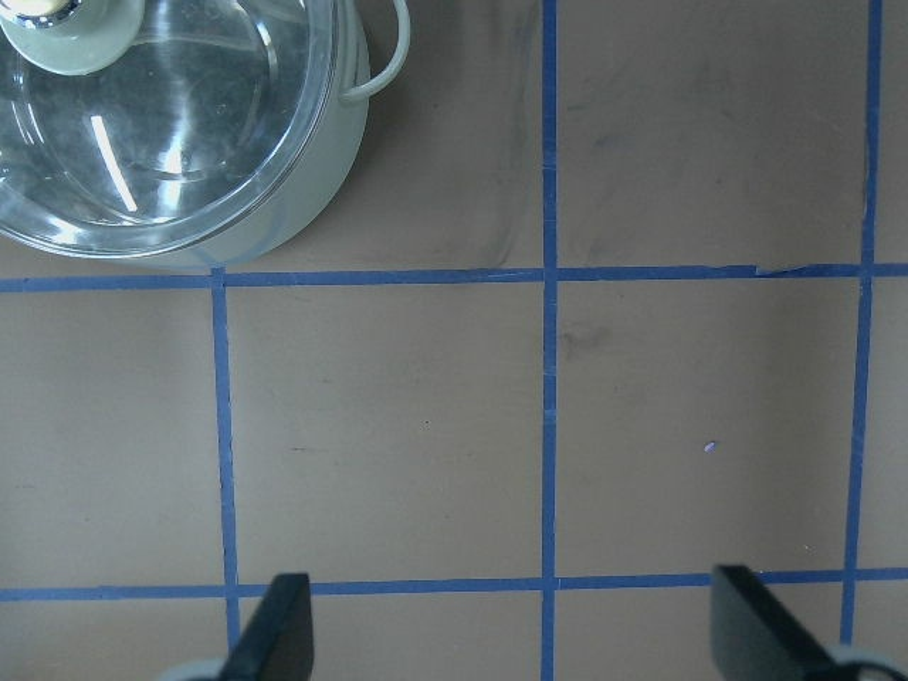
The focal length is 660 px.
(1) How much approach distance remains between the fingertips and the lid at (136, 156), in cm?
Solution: about 25.1 cm
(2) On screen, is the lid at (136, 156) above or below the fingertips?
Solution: above
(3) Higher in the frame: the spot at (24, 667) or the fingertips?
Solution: the fingertips
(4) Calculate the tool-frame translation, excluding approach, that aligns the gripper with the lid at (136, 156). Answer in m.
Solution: 0.207 m left, then 0.147 m up
